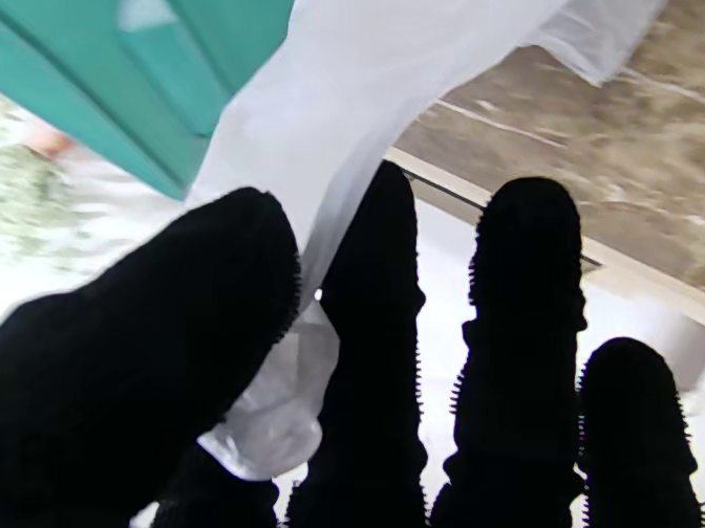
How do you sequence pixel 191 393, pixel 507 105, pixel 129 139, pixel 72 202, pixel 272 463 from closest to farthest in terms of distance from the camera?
pixel 191 393 → pixel 272 463 → pixel 129 139 → pixel 507 105 → pixel 72 202

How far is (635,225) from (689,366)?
155 millimetres

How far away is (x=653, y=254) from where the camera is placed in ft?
1.253

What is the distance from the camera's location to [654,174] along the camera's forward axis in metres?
0.313

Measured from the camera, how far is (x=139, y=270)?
0.072 meters

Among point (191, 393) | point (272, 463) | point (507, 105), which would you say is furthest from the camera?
point (507, 105)

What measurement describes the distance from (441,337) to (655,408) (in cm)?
38.0

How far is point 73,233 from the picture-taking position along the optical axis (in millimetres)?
604

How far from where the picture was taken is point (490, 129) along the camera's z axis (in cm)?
36.8

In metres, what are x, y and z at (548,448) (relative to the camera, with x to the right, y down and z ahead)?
(0.037, 0.035, 0.108)

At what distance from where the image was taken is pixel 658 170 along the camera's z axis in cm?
30.8

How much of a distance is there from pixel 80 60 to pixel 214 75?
7.5cm

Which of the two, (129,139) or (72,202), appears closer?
(129,139)

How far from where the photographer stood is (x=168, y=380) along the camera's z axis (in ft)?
0.218

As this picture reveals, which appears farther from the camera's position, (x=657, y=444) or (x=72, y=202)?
(x=72, y=202)

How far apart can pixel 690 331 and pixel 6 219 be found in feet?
2.202

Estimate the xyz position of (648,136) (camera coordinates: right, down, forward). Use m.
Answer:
(0.144, -0.061, 0.293)

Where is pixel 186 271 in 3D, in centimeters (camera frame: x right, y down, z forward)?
(-2.1, 0.1, 7.3)

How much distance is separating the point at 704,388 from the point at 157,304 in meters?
0.476

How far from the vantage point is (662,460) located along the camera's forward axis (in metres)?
0.114

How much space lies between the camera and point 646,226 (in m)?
0.359

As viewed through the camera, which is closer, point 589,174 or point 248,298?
point 248,298

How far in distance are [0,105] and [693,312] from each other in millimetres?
740
